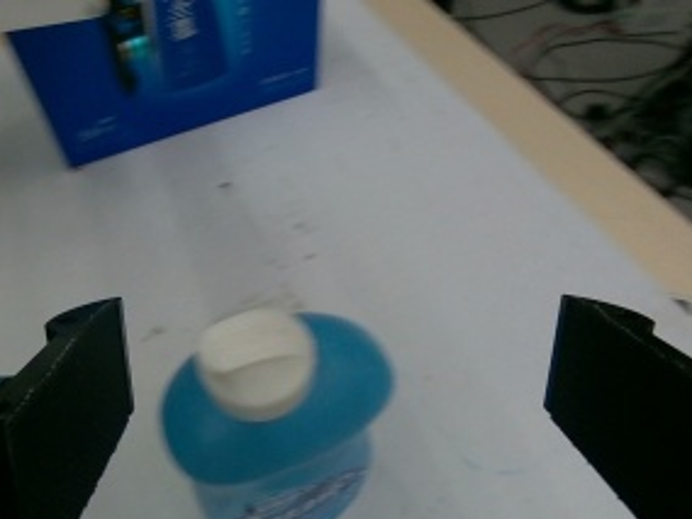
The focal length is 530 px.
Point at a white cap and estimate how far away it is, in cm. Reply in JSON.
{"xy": [254, 347], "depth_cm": 13.5}
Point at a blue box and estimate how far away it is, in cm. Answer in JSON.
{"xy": [205, 47], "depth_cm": 42.7}
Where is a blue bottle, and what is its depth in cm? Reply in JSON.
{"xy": [276, 395], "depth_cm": 14.0}
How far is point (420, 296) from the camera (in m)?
0.382
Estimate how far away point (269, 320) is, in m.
0.141
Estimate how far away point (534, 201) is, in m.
0.431
